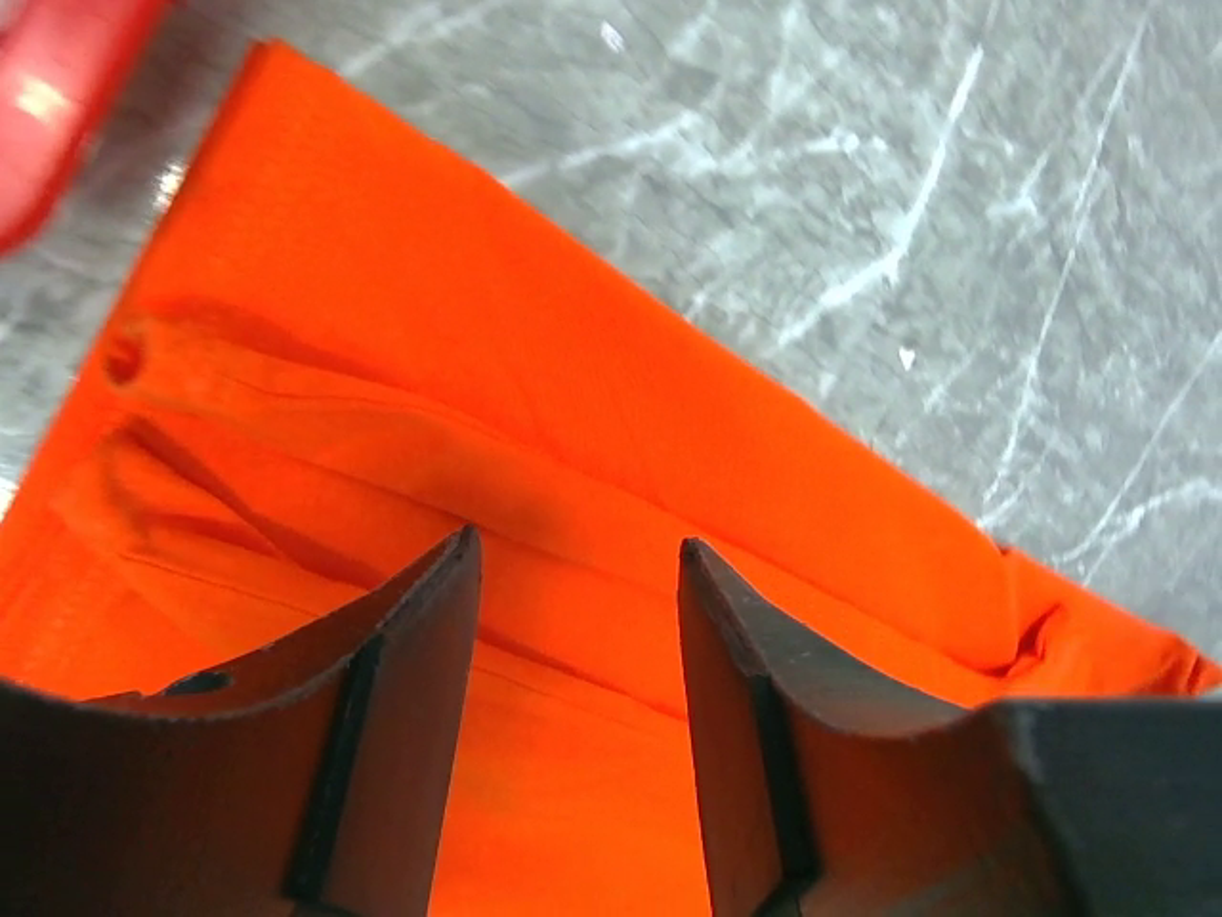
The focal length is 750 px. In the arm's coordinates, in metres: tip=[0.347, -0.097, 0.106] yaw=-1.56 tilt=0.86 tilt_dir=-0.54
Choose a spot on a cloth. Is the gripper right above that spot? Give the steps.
Cloth: pixel (354, 358)
Spot straight below the gripper: (439, 475)
Offset right in the picture ≈ -0.023 m
Offset up in the picture ≈ 0.035 m
Picture right, in the arm's axes = (cos(yaw), sin(yaw)) = (cos(-1.56), sin(-1.56)) = (0.011, -1.000)
Picture up, in the arm's axes = (-sin(yaw), cos(yaw)) = (1.000, 0.011)
Move = offset right · picture right + offset up · picture up = -0.023 · (0.011, -1.000) + 0.035 · (1.000, 0.011) = (0.035, 0.023) m
New position = tip + move = (0.347, -0.097) + (0.035, 0.023) = (0.382, -0.074) m
Distance to move = √(0.035² + 0.023²) = 0.042 m
Lined up (within 0.02 m)? 0.042 ≥ 0.02, so no
